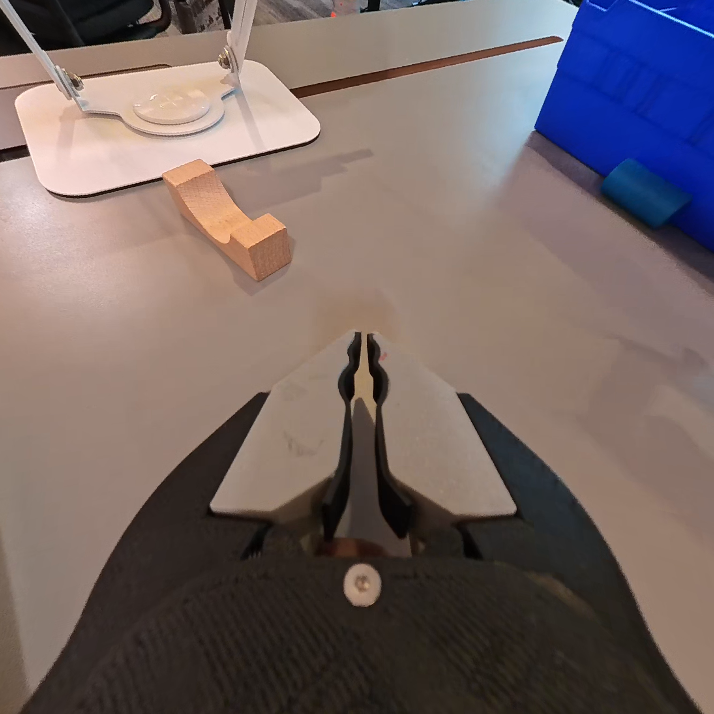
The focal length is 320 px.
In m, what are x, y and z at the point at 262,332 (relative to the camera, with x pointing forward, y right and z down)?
(0.196, -0.056, -0.014)

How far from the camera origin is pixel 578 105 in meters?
0.29

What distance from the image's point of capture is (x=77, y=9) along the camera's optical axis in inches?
42.42

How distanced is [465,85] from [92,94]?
38.4 cm

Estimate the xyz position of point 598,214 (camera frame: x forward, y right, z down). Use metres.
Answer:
(0.275, 0.215, -0.125)

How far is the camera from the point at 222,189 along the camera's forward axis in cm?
22.8

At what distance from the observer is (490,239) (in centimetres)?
25.1

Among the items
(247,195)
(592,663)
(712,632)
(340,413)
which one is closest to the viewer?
(592,663)

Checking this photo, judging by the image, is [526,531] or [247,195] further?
[247,195]

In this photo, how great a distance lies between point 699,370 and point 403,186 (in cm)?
25.3

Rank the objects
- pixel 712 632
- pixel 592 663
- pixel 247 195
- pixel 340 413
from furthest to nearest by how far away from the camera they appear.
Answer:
pixel 247 195 → pixel 712 632 → pixel 340 413 → pixel 592 663

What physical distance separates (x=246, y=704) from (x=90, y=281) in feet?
0.80

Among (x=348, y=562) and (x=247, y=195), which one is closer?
(x=348, y=562)

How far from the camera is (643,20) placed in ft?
0.76

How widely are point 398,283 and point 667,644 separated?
224 millimetres

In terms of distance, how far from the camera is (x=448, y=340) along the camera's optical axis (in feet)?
0.66

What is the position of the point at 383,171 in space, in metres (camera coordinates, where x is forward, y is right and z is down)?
(0.284, 0.025, -0.164)

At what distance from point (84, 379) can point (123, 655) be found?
0.575 feet

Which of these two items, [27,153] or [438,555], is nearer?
[438,555]

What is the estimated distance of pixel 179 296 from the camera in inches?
8.06

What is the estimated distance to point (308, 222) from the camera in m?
0.25

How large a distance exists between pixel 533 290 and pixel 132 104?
0.36 m

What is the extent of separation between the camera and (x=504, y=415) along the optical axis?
17.9 centimetres
